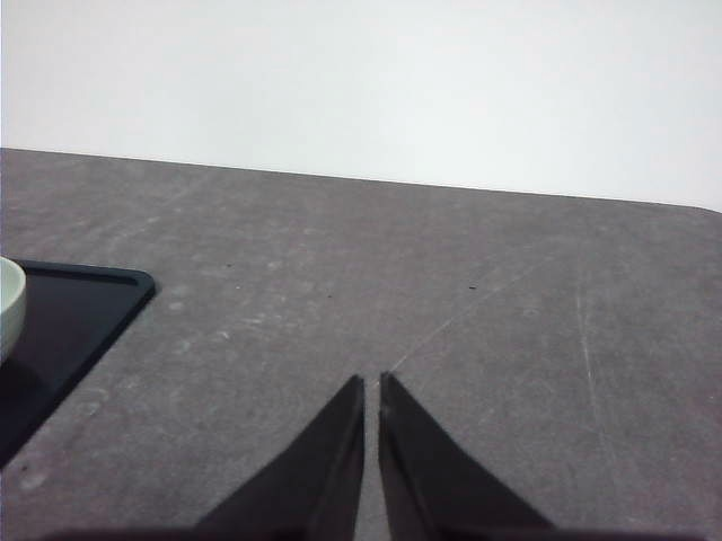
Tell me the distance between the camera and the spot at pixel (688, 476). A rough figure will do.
0.29 m.
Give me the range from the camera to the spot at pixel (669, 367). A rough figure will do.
0.38 m.
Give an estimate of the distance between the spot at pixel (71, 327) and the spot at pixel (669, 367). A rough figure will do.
0.44 m.
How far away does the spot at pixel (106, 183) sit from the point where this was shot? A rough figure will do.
0.64 m.
